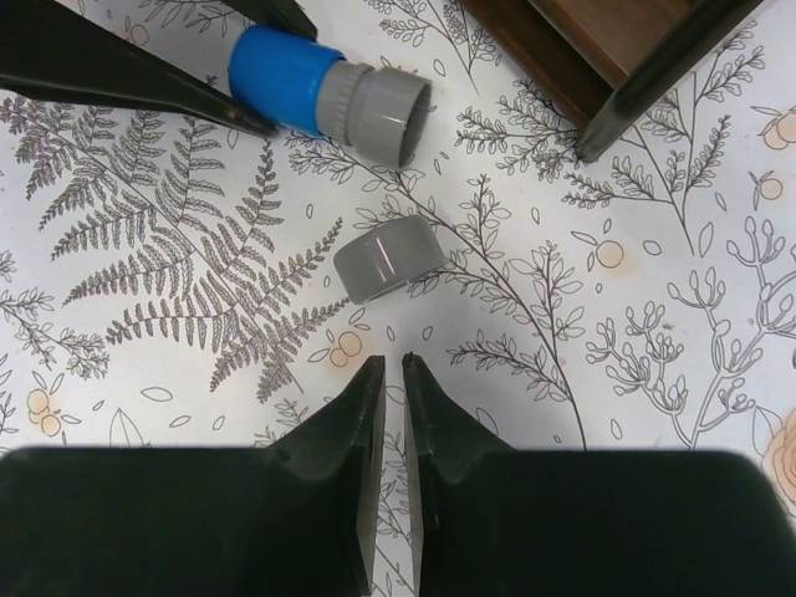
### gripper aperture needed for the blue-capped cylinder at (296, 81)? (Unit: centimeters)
2.6 centimeters

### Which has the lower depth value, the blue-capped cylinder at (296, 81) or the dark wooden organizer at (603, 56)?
Pretty sure it's the dark wooden organizer.

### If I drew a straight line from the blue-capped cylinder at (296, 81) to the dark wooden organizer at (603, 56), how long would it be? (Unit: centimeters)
Straight line: 8.7 centimeters.

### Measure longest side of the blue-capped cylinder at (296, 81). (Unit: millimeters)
64 millimeters, roughly.

